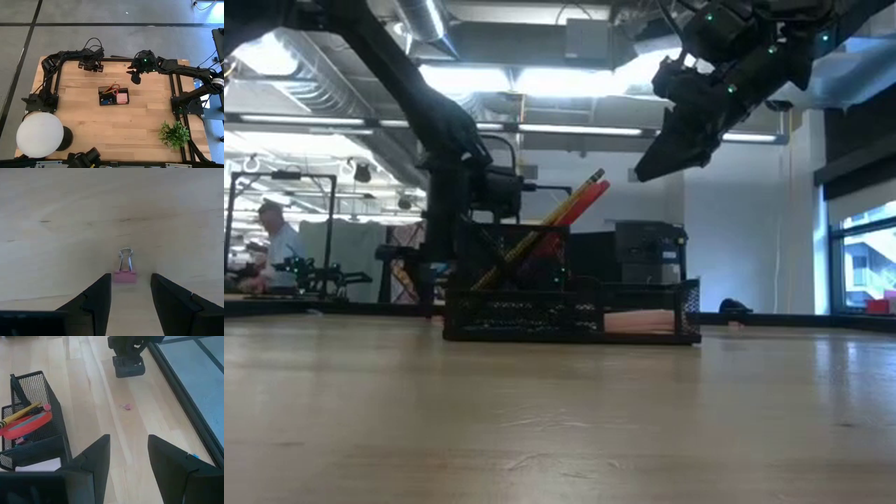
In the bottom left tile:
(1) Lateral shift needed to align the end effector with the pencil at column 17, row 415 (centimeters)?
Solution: 12.9 cm left.
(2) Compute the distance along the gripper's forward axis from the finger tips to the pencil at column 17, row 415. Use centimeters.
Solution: 7.9 cm in the pointing direction.
